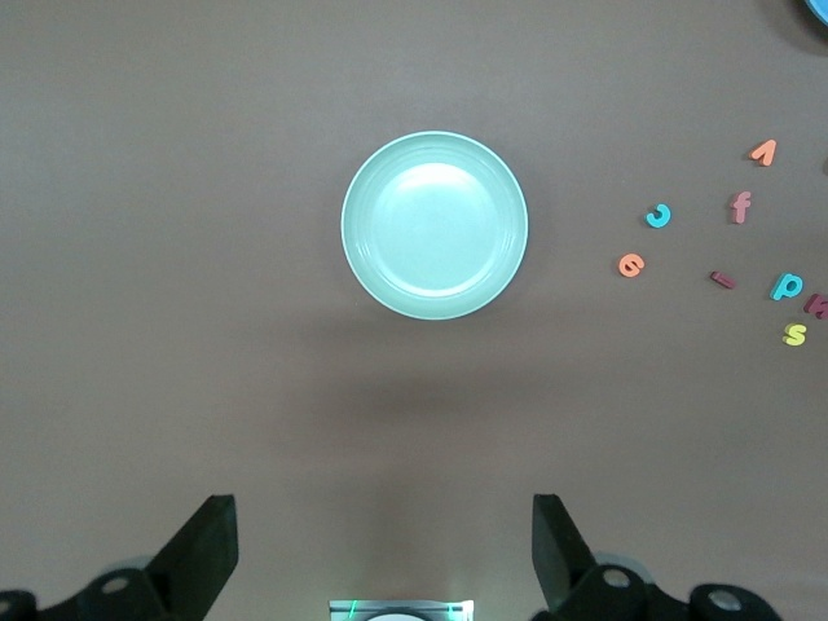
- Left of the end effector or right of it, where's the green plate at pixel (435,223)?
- Right
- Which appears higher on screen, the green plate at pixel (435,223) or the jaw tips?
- The green plate at pixel (435,223)
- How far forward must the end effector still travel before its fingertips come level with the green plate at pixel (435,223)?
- 39.7 cm
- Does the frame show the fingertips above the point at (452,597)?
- Yes
